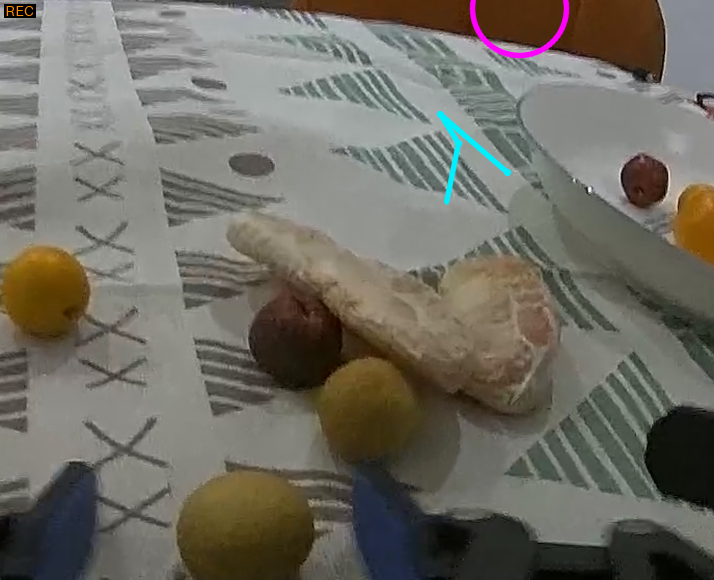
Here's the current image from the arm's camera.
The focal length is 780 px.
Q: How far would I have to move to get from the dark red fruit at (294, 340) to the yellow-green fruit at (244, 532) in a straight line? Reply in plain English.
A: About 2.8 in.
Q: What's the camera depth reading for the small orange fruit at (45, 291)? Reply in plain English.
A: Estimated at 7.7 in.
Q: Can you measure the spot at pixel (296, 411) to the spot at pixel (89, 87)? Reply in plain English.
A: 8.9 in or so.
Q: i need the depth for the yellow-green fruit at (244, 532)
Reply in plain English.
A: 5.5 in.
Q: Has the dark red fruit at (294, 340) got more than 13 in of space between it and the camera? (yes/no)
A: no
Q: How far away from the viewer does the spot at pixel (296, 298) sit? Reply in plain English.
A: Somewhere near 8.4 in.
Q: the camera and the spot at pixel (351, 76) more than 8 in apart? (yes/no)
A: yes
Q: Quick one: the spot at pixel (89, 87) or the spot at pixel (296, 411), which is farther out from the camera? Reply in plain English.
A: The spot at pixel (89, 87) lies farther out.
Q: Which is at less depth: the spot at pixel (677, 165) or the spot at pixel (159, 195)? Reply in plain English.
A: The spot at pixel (159, 195) is nearer the lens.
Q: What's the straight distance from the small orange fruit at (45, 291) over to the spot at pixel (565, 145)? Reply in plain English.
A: I'd say 10.0 in.
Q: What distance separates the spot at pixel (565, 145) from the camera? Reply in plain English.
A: It's 14.0 in away.
